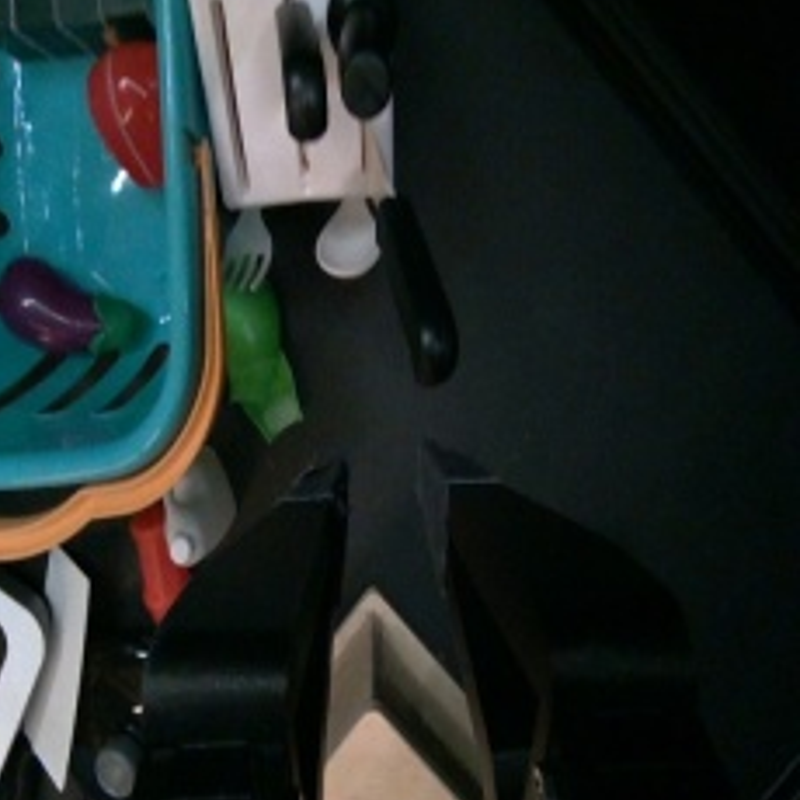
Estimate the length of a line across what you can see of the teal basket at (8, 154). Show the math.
Real size: about 19.4 cm
Edges: (57, 60), (57, 485)
Size in the image = 485 - 60 = 425 px
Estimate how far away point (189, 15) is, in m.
0.186
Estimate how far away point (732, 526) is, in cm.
32.9
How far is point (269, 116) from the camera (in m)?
0.202
